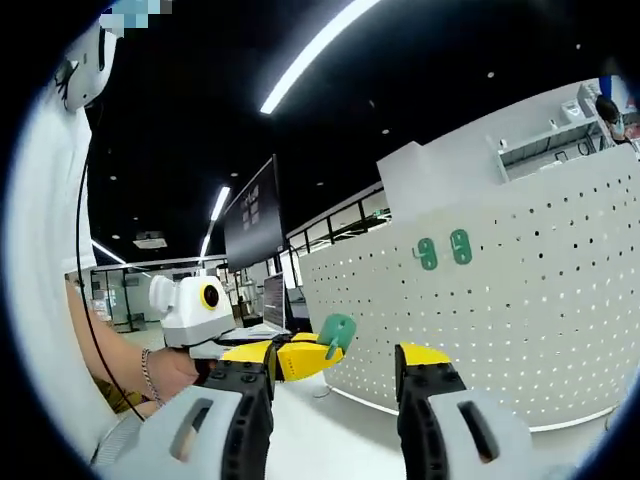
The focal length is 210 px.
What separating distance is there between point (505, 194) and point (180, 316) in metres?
0.36

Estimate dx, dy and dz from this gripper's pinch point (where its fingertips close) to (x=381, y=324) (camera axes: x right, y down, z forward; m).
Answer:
(0.075, 0.081, 0.216)

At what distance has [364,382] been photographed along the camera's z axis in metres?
0.38

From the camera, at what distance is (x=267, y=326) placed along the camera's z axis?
3.082 ft

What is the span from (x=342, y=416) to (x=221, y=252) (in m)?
5.96

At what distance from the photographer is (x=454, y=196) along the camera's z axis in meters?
2.34

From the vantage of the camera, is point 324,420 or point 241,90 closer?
point 324,420

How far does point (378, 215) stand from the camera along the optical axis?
12.469ft

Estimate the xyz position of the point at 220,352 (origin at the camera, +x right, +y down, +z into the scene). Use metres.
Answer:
(-0.092, 0.089, 0.142)

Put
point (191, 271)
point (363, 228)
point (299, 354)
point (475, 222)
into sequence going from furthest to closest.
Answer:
point (191, 271) > point (363, 228) > point (475, 222) > point (299, 354)

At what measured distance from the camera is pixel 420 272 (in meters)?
0.28

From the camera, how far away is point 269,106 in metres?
1.54

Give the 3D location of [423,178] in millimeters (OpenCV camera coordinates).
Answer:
(1227, -904, 2545)

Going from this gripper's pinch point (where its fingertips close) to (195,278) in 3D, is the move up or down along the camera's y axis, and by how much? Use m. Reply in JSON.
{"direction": "up", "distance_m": 0.023}

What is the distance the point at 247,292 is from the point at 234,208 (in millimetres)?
3727

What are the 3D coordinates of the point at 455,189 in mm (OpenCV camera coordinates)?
(1592, -728, 2324)

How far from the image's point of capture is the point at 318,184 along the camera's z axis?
146.57 inches

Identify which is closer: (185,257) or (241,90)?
(241,90)

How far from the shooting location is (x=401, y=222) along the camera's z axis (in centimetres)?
30.2

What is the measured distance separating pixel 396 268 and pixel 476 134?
2.81 metres

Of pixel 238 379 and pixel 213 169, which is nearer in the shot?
pixel 238 379

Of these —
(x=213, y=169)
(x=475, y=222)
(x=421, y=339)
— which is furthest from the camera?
(x=213, y=169)

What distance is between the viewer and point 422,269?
28.1cm

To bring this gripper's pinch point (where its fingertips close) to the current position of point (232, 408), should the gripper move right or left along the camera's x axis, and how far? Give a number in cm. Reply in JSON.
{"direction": "left", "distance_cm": 4.4}

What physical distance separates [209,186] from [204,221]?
4.400ft

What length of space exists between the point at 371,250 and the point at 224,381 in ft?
1.02

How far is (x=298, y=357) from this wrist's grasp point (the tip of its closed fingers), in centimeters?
4.6
